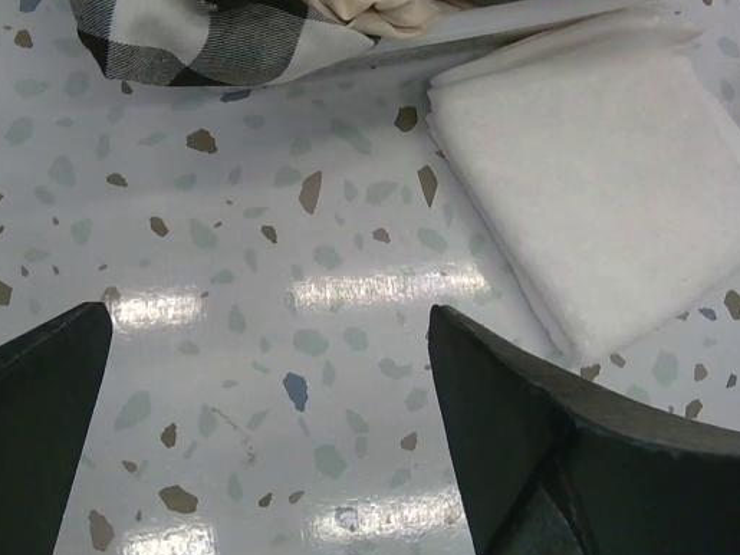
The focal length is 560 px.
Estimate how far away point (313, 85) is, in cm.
36.0
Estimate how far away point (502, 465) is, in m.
0.097
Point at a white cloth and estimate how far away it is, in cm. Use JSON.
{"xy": [591, 147], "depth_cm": 33.1}
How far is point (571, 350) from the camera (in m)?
0.315
